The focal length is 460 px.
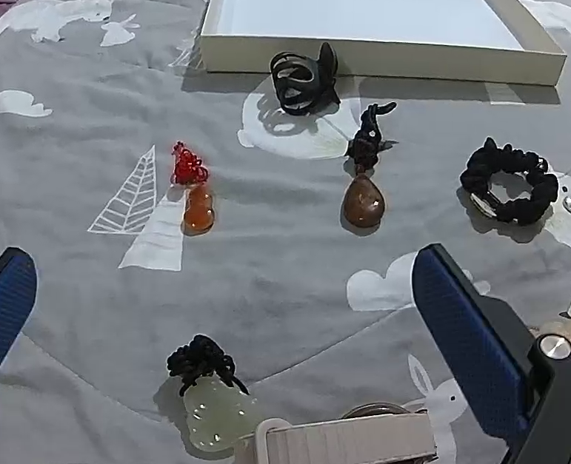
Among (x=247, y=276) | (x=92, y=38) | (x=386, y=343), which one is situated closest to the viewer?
(x=386, y=343)

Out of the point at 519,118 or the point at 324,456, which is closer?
the point at 324,456

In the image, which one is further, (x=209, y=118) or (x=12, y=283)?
(x=209, y=118)

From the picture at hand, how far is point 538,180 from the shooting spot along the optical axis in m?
0.281

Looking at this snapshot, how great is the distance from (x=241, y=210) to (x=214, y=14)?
0.723ft

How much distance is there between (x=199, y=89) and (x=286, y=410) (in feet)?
0.828

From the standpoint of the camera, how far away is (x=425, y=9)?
0.450 meters

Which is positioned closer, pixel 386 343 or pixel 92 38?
pixel 386 343

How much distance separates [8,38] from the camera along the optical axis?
39.1 cm

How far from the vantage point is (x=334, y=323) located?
0.231 metres

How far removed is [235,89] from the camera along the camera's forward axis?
34.6 centimetres

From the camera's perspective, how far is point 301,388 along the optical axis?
0.209 m

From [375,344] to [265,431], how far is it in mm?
83

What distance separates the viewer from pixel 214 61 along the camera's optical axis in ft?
1.147

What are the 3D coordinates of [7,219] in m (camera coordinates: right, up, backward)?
(-0.174, 0.000, -0.252)

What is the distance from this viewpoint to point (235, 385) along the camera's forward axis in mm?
200

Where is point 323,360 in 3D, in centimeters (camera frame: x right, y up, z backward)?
(1.9, -6.3, -21.8)

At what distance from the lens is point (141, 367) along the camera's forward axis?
209mm

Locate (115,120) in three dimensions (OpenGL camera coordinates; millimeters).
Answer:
(-127, 81, -316)

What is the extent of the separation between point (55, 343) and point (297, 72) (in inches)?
9.58

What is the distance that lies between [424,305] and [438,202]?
181 millimetres

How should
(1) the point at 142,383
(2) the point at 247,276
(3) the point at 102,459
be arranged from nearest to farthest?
(3) the point at 102,459, (1) the point at 142,383, (2) the point at 247,276

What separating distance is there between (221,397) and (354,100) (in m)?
0.244
